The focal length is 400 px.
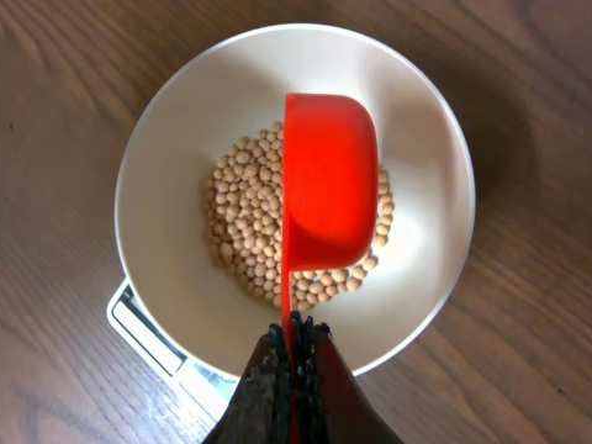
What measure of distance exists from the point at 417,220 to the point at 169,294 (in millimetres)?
136

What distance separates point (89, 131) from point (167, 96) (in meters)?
0.169

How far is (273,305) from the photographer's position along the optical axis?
0.785ft

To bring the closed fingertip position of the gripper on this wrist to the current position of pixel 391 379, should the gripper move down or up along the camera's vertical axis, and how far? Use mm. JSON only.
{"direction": "down", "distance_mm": 68}

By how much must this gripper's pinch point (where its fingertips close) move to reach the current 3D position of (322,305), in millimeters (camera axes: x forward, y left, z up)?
(137, -18, -14)

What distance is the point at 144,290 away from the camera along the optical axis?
19.6 cm

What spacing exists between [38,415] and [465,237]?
13.56 inches

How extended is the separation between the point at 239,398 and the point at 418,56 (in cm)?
27.4

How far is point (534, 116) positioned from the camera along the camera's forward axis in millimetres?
260

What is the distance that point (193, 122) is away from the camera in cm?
22.0

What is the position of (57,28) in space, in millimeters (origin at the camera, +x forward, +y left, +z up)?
(346, 213, 172)

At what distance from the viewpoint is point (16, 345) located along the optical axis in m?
0.321

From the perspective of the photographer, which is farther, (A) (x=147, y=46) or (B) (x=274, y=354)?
(A) (x=147, y=46)

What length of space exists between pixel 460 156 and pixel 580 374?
0.562ft

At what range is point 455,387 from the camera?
0.253 m

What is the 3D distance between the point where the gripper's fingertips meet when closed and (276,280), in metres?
0.144

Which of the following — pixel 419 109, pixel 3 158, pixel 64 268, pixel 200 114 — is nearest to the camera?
pixel 419 109

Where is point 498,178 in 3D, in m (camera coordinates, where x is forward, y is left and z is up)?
(0.261, -0.131, 0.028)

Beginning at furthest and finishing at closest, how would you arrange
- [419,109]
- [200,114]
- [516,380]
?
[516,380] → [200,114] → [419,109]

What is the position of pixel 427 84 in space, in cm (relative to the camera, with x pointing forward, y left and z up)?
(17.2, -5.6, 5.9)

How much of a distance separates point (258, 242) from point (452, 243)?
0.363ft

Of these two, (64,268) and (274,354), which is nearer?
(274,354)

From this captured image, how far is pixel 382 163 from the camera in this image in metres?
0.234

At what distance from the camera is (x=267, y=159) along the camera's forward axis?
0.802ft

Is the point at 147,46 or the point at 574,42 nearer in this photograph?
the point at 574,42

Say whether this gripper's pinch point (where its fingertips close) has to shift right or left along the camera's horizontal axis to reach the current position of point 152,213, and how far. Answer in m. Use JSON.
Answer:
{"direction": "left", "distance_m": 0.075}

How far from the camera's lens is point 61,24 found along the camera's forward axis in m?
0.345
